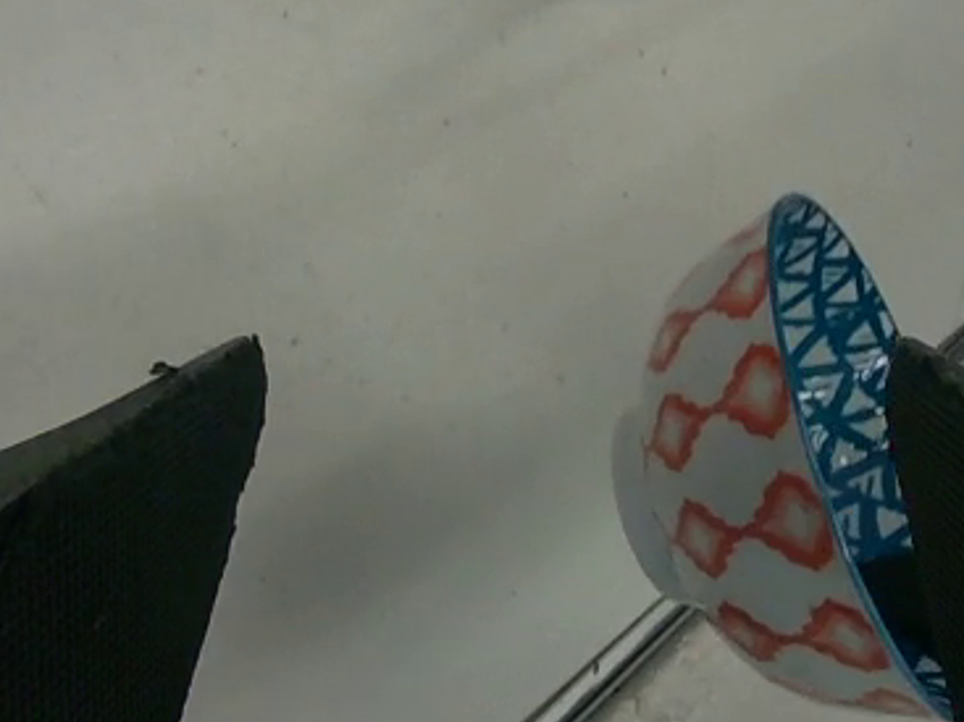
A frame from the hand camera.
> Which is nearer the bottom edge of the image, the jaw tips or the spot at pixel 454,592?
the spot at pixel 454,592
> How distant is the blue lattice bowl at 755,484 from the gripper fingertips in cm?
roughly 5.7 cm
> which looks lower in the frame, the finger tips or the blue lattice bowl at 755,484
the blue lattice bowl at 755,484
